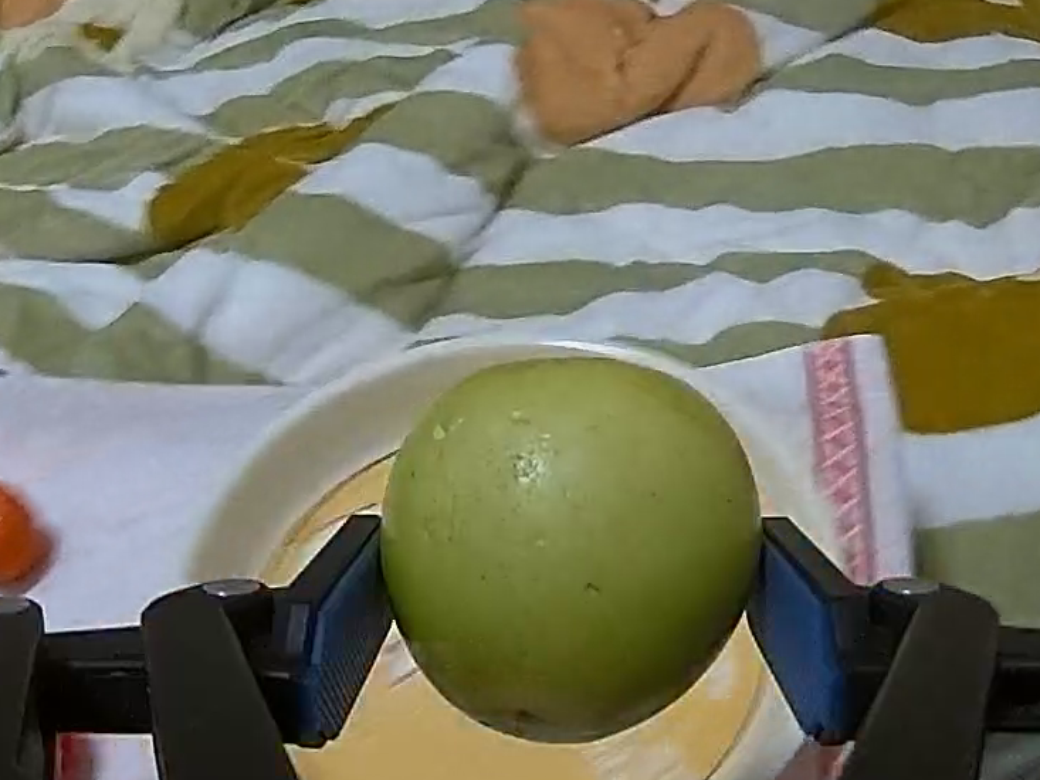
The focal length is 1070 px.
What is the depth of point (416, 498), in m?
0.13
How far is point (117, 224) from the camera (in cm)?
80.5
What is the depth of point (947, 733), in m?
0.07
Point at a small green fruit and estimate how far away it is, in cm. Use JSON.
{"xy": [575, 505], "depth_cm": 11.9}
